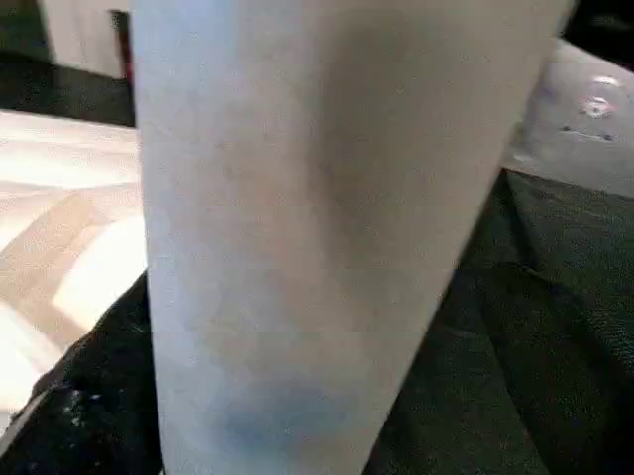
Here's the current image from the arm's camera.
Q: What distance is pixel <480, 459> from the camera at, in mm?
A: The camera is 238 mm from pixel <480, 459>.
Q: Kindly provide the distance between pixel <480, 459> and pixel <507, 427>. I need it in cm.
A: Estimated: 3.6 cm.
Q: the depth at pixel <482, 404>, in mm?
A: About 270 mm from the camera.
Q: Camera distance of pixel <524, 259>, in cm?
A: Roughly 42.5 cm.
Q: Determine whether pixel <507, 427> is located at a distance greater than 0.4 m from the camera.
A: no
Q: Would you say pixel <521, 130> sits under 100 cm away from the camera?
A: yes
